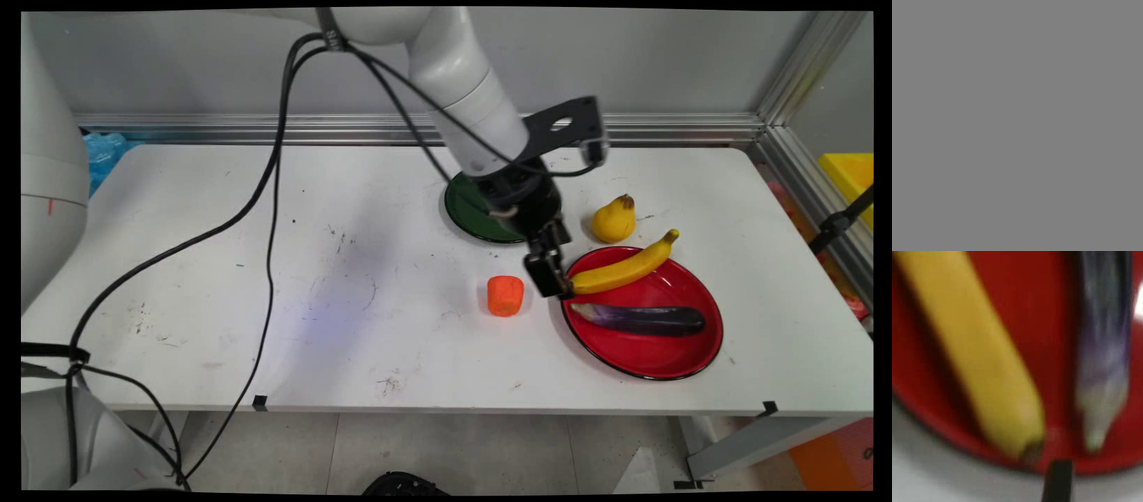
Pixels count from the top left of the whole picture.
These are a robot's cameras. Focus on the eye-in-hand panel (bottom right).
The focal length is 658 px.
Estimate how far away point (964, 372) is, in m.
0.330
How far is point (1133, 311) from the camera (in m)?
0.388
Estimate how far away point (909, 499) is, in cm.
35.9
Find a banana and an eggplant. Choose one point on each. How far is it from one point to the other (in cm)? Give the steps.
Banana: at (945, 284), depth ≈ 34.0 cm
Eggplant: at (1102, 262), depth ≈ 36.4 cm
Difference in the image plane ≈ 8.2 cm
Depth difference = 36.4 - 34.0 = 2.4 cm
Total distance = sqrt(difference in the image plane^2 + depth difference^2) = sqrt(8.2^2 + 2.4^2) = 8.5 cm
